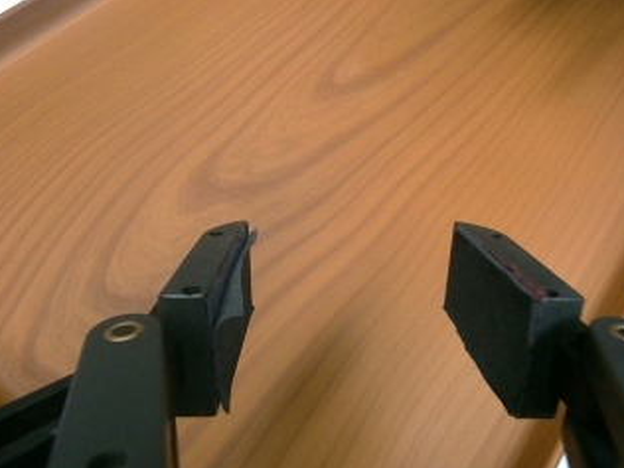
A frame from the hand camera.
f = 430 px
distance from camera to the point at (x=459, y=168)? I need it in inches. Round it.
About 7 inches.

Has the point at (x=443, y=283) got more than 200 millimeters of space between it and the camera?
No.

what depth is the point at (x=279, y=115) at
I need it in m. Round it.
About 0.18 meters.

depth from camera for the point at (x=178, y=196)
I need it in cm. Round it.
About 16 centimeters.

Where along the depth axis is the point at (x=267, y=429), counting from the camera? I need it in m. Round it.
About 0.13 meters.

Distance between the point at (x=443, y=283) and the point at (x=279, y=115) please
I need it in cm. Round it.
About 10 centimeters.

